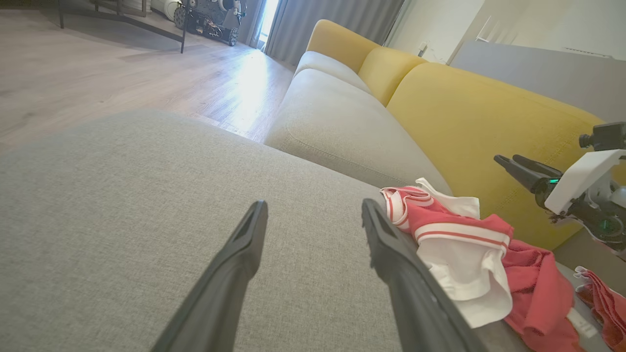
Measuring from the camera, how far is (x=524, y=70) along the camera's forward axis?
1.027m

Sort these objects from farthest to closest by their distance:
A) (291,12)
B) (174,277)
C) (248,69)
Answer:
1. (291,12)
2. (248,69)
3. (174,277)

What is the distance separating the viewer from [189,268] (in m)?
0.183

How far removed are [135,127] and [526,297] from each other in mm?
525

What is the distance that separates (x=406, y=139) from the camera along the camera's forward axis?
903mm

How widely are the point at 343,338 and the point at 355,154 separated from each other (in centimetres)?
47.7

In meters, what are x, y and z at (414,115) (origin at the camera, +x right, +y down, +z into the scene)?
(0.502, -0.351, 1.172)

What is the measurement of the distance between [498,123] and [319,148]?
1.821 feet

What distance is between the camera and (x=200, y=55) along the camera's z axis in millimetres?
1998

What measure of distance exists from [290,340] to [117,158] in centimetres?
25.3

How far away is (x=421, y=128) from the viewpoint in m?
1.068

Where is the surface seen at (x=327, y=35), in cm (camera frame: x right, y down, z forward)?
(15.9, -160.2, 250.7)

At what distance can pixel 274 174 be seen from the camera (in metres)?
0.332

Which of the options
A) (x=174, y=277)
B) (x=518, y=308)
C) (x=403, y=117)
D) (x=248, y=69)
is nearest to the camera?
(x=174, y=277)

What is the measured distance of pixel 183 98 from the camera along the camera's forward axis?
4.077 ft

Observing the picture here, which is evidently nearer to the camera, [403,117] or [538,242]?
[538,242]

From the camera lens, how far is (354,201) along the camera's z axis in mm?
354

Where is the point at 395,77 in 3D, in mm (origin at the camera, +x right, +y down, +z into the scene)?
(548, -723, 1567)

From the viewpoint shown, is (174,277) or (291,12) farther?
(291,12)

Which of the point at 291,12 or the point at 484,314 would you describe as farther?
the point at 291,12

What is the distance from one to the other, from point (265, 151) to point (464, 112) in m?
0.799

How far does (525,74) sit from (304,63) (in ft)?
4.356

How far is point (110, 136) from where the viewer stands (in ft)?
0.919
